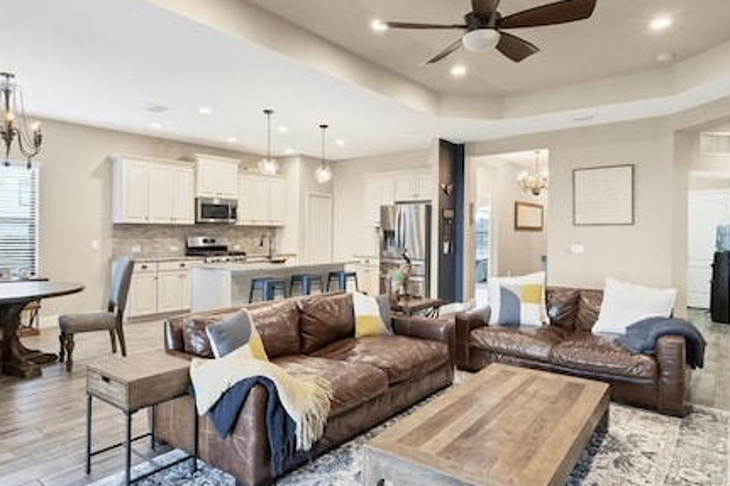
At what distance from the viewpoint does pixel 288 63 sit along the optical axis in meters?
3.94

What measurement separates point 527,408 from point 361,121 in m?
4.43

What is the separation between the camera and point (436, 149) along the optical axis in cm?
695

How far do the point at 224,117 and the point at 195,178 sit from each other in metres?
2.03

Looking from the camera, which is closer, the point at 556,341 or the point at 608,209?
the point at 556,341

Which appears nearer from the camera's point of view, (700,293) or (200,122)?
(200,122)

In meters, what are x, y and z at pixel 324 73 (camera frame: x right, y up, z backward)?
(-0.38, 1.59, -4.21)

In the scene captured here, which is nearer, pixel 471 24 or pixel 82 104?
pixel 471 24

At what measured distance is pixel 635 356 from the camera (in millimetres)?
3512

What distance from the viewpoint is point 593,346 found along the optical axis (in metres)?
3.71

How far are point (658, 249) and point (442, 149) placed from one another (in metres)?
3.18

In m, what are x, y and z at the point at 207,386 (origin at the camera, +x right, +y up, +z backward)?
(-0.82, -0.74, -2.45)

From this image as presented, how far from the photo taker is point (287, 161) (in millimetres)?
9186

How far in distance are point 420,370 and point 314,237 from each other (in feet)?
20.1

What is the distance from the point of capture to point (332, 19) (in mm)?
3755

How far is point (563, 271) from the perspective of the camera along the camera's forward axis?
6423 mm

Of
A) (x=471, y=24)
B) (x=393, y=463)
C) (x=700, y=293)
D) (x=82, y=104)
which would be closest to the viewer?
(x=393, y=463)

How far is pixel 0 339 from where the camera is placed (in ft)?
13.2

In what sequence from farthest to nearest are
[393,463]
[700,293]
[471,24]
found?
[700,293], [471,24], [393,463]

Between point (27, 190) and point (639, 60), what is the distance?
7544 mm

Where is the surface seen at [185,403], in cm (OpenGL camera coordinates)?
(-101, -90, -265)

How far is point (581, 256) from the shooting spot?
6.25 meters

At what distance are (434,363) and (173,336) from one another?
1.94 meters
